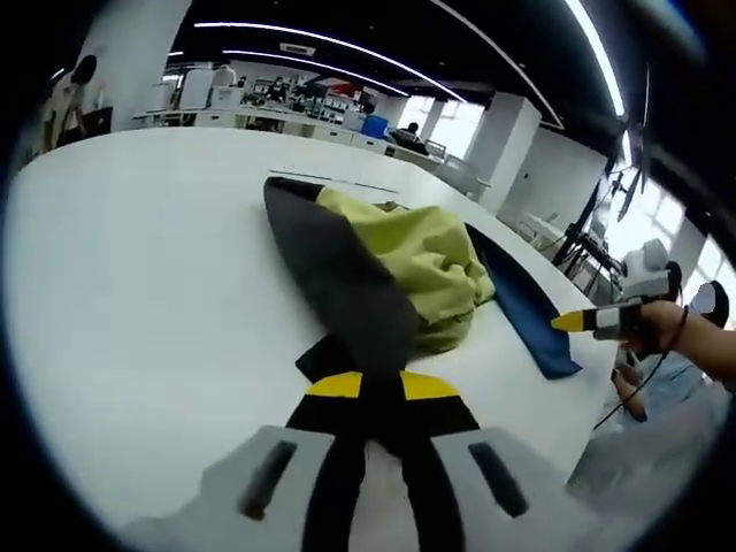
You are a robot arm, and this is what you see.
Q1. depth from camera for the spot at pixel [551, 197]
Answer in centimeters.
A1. Around 378.9 centimeters.

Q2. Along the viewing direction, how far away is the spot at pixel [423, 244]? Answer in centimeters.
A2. The spot at pixel [423, 244] sits about 17.8 centimeters away.

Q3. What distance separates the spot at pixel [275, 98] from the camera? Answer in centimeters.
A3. The depth is 404.7 centimeters.

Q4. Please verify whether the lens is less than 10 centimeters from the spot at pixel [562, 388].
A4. no

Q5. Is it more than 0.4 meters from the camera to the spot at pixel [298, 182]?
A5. no

